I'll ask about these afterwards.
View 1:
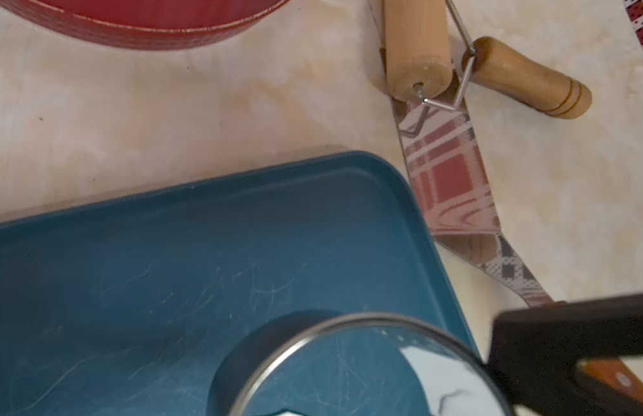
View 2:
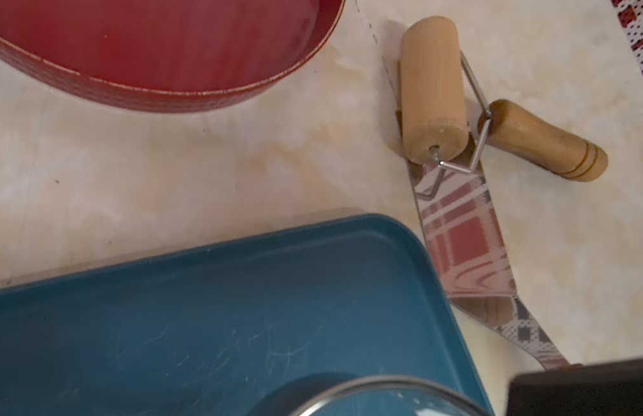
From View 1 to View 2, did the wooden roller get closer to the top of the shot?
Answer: no
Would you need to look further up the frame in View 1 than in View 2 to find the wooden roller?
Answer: yes
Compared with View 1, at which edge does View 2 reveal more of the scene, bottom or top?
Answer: top
